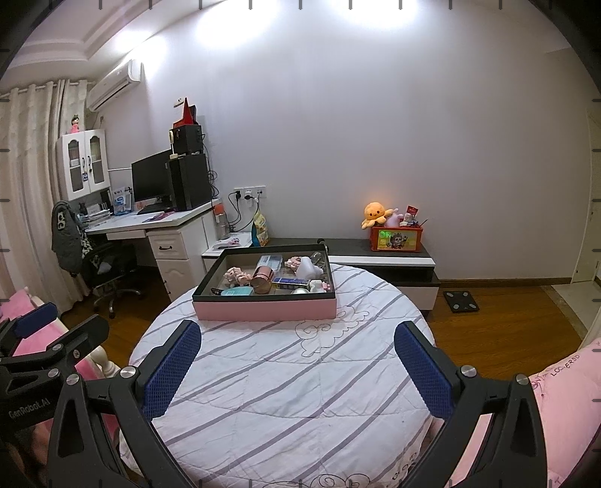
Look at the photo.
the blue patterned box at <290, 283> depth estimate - 477 millimetres
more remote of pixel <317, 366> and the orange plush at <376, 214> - the orange plush at <376, 214>
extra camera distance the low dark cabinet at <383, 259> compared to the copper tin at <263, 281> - 793 millimetres
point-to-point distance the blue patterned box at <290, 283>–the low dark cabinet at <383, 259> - 972 millimetres
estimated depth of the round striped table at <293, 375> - 314 millimetres
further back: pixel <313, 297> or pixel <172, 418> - pixel <313, 297>
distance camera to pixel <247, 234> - 1690 millimetres
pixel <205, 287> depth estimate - 493 millimetres
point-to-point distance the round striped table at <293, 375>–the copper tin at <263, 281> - 235 millimetres
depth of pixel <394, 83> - 1100 millimetres
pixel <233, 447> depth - 204 millimetres
